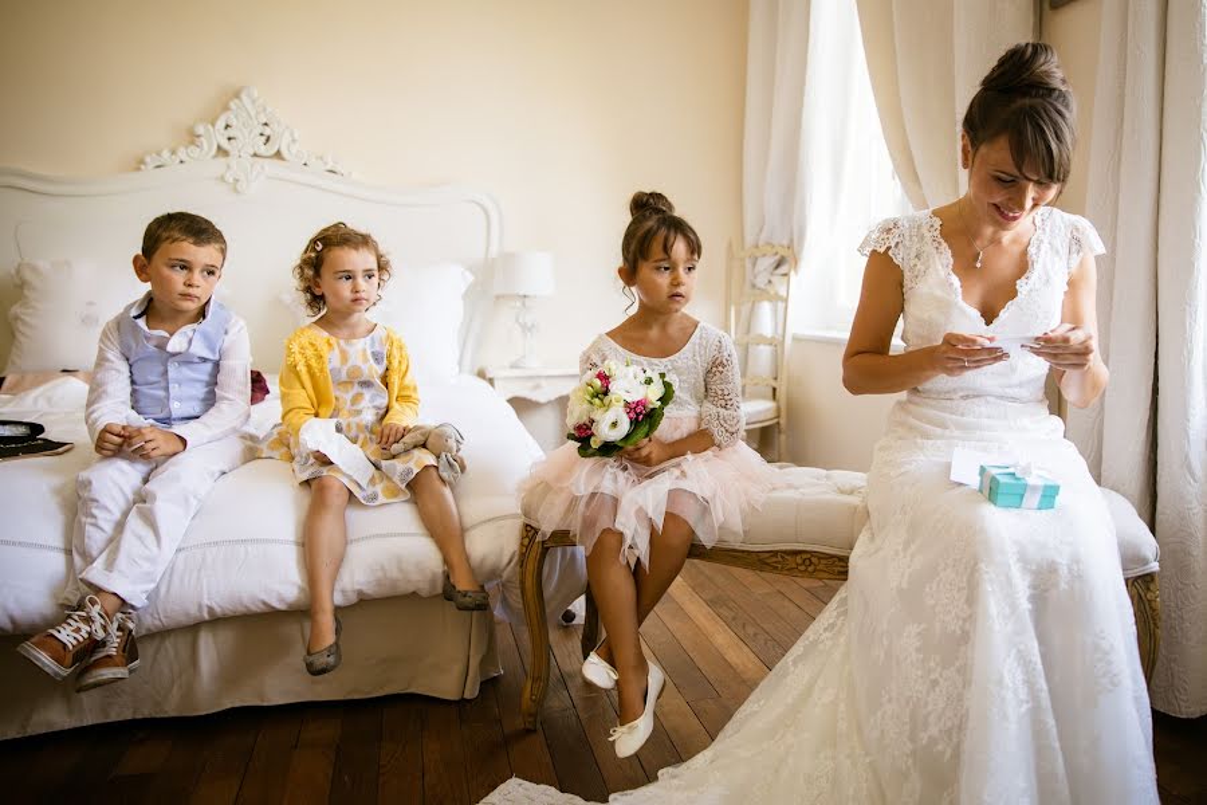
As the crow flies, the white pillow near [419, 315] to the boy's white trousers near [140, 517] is 1.27 metres.
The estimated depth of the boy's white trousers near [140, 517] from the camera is 1.51 metres.
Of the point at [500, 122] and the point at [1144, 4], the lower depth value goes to the point at [1144, 4].
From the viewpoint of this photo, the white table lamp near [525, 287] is 2.87 metres away.
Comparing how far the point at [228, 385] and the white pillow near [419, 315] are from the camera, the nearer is the point at [228, 385].
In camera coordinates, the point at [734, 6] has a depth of 3.24 metres.
